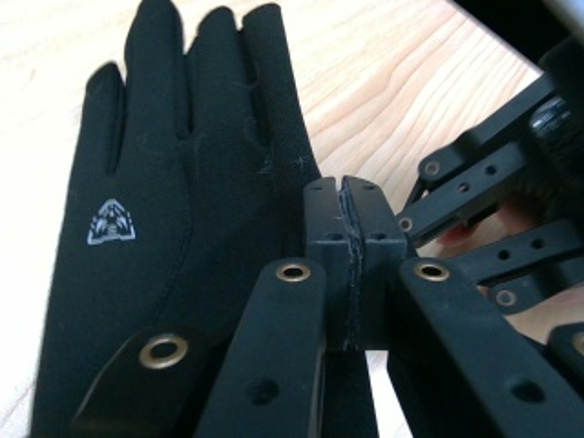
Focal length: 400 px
camera depth of the point at (491, 79): 286mm.
the point at (218, 22)/the black fabric glove seen at (172, 219) closer to camera: The black fabric glove seen at (172, 219).
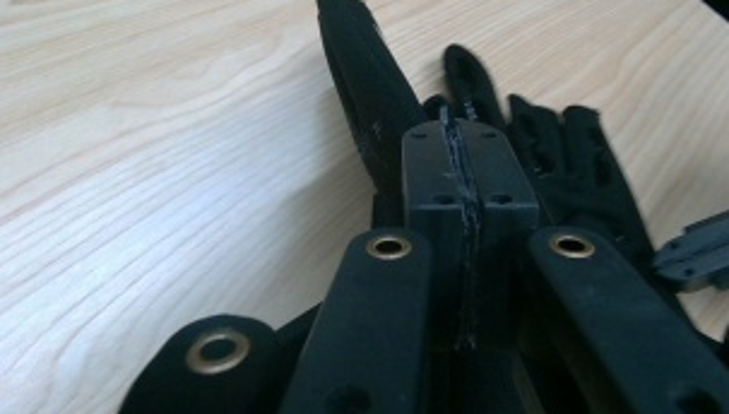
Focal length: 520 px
camera depth of the glove seen at (559, 164): 218mm.
the point at (455, 85)/the point at (617, 46) closer to camera: The point at (455, 85).
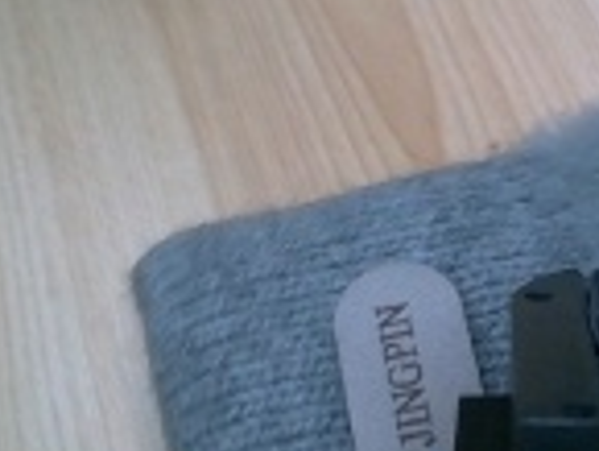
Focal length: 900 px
camera depth of the label seen at (402, 399): 112mm.
the point at (468, 208)/the point at (254, 196) closer to camera: The point at (468, 208).
